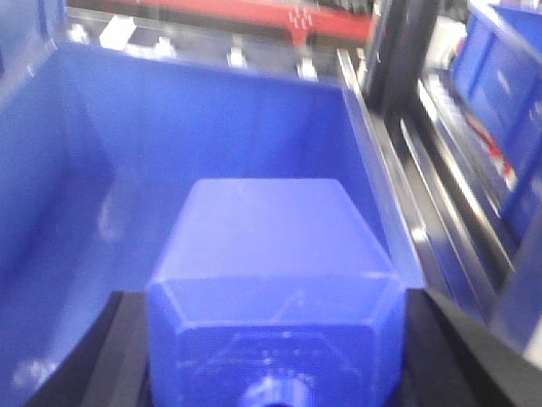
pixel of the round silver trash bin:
can't see any round silver trash bin
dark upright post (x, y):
(407, 28)
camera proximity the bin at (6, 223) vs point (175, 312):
point (175, 312)
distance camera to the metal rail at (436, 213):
28.6 inches
